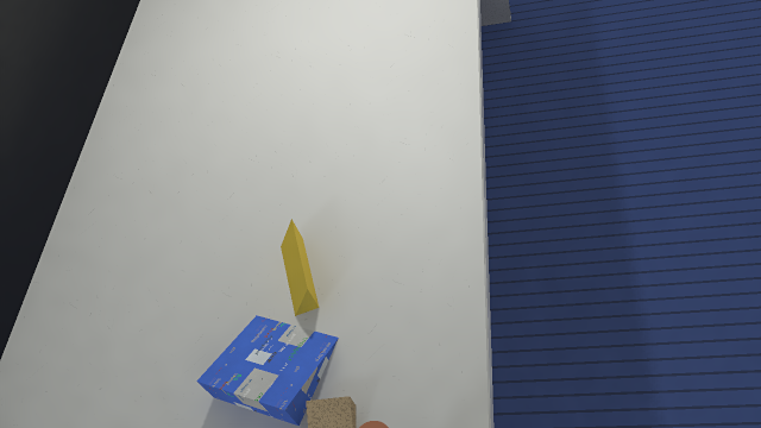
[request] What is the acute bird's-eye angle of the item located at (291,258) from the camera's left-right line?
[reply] 75 degrees
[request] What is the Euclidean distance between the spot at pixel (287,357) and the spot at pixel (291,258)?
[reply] 126 millimetres
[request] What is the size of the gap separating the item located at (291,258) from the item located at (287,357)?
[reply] 11 millimetres
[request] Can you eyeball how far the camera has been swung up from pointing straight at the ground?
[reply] 39 degrees
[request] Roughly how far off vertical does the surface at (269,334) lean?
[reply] 67 degrees
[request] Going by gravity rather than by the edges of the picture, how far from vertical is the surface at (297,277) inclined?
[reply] 36 degrees
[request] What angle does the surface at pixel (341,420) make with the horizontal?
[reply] 25 degrees
